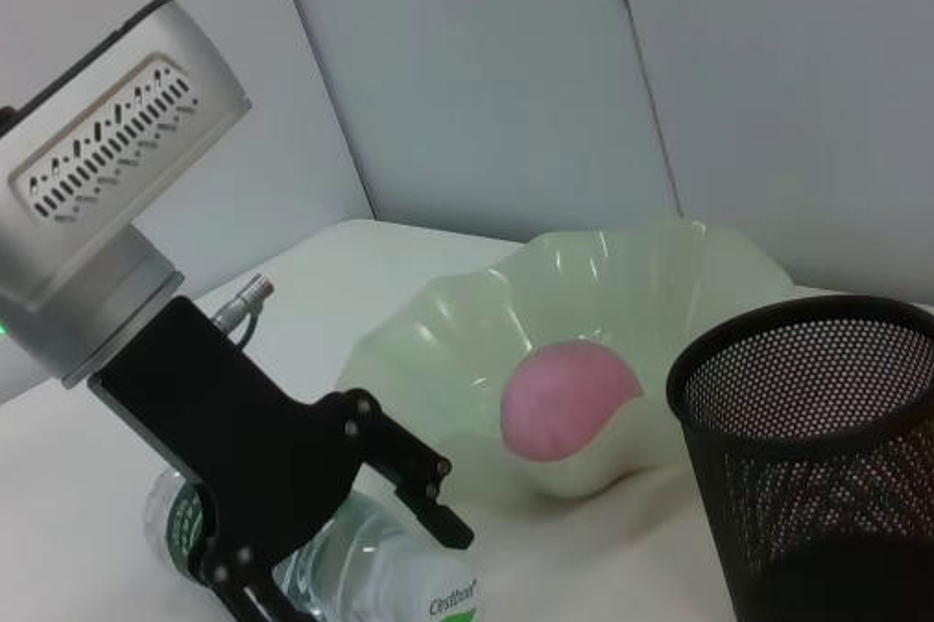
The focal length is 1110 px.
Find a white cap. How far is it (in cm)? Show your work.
Location: (438, 589)
Edge pixels: (395, 598), (480, 598)
Apparent size = 480 - 395 = 85 px
True size: about 3.2 cm
Depth = focal length * true size / apparent size = 1110 * 3.2 / 85 = 41.8 cm
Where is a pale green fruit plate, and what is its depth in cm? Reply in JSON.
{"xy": [639, 290], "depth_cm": 60.2}
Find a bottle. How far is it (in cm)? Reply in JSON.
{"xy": [377, 582], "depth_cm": 42.1}
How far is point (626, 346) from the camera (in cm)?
59.7
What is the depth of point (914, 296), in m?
0.560
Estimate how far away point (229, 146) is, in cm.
92.2
